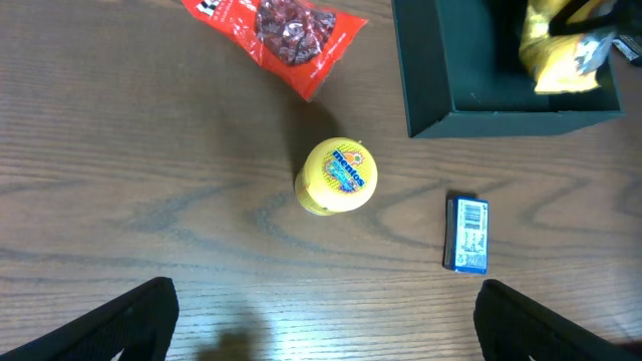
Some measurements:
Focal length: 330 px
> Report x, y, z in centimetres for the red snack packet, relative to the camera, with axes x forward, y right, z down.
(31.9, -2.8, -14.1)
